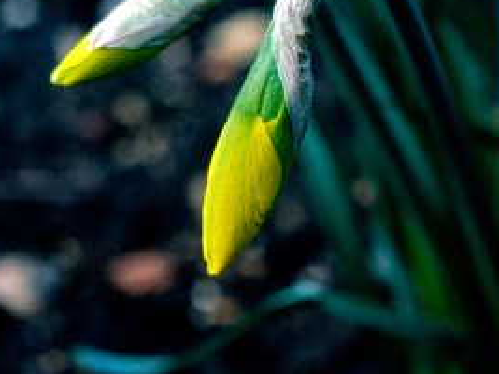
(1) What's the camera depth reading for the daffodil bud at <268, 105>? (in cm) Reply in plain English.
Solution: It's about 23.6 cm away.
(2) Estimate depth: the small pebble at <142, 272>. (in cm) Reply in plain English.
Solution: About 40.8 cm from the camera.
